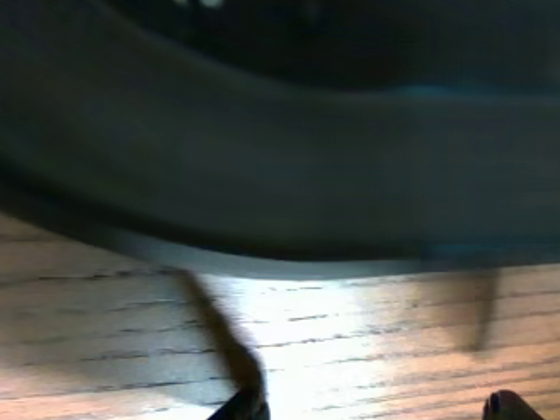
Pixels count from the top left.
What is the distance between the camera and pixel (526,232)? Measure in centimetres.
5.6 centimeters

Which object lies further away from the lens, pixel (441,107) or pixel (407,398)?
pixel (407,398)

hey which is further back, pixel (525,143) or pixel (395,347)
pixel (395,347)

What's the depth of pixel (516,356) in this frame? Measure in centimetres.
9.7 centimeters

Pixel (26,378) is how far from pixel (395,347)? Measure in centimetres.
5.5 centimeters

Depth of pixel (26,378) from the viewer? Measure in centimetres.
8.3 centimeters

